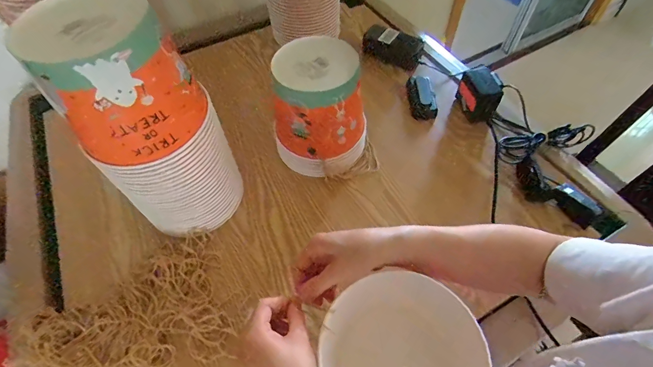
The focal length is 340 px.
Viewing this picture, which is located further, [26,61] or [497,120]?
[497,120]

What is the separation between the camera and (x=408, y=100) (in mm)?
686

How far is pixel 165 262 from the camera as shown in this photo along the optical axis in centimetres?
50.4

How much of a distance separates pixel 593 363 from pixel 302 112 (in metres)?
0.42

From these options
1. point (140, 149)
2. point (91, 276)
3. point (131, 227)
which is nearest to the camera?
point (140, 149)

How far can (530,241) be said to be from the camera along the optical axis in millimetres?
395

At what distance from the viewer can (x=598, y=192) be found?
582 mm

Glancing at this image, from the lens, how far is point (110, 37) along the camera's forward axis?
332mm

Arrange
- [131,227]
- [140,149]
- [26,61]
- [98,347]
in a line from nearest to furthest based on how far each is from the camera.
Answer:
[26,61], [140,149], [98,347], [131,227]

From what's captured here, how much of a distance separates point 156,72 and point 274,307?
0.885 ft

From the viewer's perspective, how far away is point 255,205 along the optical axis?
0.57 metres

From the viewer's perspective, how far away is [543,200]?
56.9cm

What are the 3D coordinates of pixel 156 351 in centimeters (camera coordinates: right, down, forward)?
(-22.2, 22.0, 44.5)

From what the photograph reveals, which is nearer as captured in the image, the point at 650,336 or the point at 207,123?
the point at 650,336

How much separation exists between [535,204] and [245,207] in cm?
48.9

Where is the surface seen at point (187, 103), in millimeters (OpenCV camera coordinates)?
(-162, -93, 398)

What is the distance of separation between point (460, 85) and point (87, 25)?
60.7 centimetres

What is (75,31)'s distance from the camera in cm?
32.0

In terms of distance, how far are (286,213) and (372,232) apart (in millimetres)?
221

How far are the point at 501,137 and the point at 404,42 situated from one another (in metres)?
0.29

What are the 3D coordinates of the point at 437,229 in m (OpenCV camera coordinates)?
(0.124, 0.051, 0.382)

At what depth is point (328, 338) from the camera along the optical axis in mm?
341
